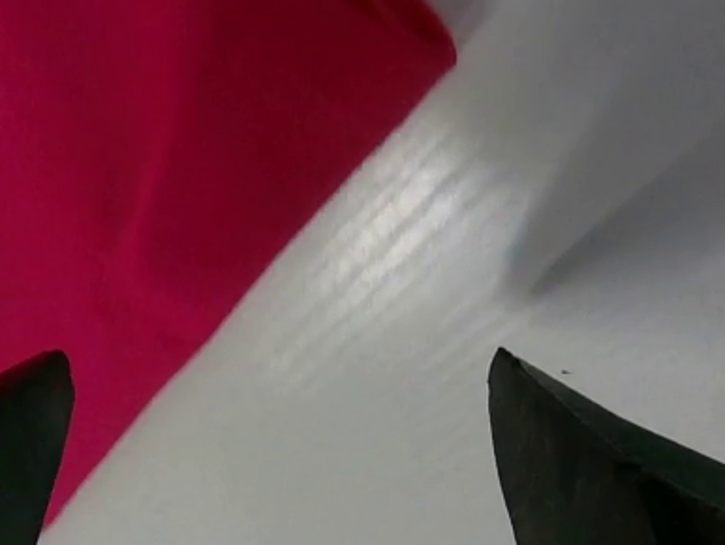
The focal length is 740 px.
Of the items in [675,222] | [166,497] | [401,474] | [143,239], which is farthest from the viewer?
[166,497]

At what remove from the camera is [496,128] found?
0.443 feet

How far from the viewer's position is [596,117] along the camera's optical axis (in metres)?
0.131

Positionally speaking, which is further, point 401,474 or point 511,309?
point 401,474

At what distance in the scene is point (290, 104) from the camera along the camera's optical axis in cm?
13.4

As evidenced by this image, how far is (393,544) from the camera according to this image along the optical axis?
0.744 feet

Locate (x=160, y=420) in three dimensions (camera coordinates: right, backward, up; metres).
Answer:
(-0.058, -0.207, -0.042)

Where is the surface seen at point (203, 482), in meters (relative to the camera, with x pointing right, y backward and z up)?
(-0.049, -0.224, -0.065)

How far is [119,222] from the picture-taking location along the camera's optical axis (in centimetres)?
16.1

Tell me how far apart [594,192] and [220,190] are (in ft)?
0.239

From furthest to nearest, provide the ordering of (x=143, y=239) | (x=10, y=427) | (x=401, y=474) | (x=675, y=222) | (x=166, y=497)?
(x=166, y=497)
(x=401, y=474)
(x=143, y=239)
(x=675, y=222)
(x=10, y=427)

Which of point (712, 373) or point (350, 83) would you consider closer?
point (350, 83)

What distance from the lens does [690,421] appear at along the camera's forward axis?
0.174m

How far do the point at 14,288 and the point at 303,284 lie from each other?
0.077 metres

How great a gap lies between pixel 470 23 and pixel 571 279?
57 mm

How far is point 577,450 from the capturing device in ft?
0.333

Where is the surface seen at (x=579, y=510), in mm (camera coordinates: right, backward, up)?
(29, -101, -32)

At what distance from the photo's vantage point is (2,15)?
133 mm

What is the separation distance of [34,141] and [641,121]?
118 millimetres

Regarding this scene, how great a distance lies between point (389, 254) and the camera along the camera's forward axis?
157 millimetres

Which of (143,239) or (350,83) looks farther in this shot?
(143,239)

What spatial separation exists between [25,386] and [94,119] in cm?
5.5
